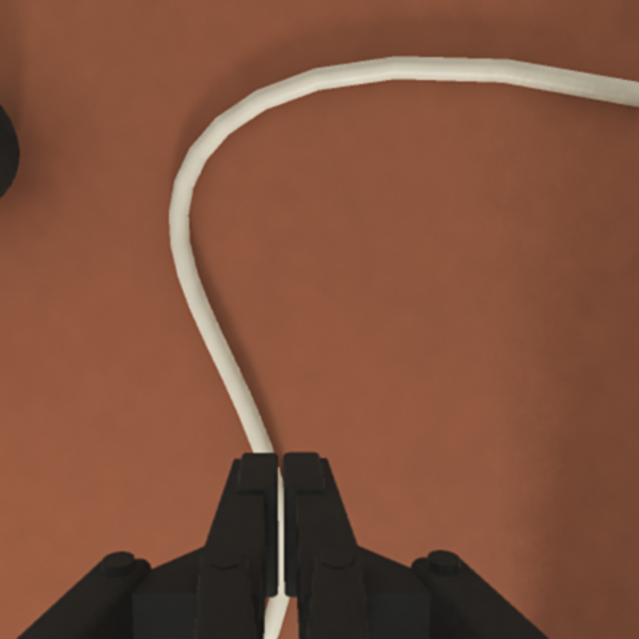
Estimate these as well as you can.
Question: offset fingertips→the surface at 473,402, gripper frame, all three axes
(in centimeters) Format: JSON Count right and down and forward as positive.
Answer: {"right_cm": 6.3, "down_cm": -0.2, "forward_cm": 7.3}

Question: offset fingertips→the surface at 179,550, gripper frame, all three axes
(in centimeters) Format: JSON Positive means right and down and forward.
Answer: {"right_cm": -3.7, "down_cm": 5.7, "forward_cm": 8.7}

